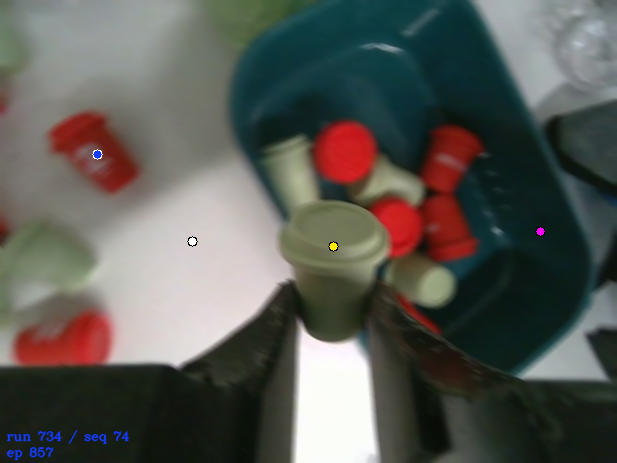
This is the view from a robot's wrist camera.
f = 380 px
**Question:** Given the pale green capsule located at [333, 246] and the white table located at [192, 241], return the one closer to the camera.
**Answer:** The pale green capsule

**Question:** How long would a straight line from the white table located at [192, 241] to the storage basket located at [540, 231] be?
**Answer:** 240 millimeters

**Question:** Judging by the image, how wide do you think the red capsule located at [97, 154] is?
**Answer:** 29 millimeters

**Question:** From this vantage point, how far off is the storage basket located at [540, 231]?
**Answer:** 265 millimeters

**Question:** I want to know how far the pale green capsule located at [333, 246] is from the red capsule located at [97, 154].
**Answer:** 163 millimeters

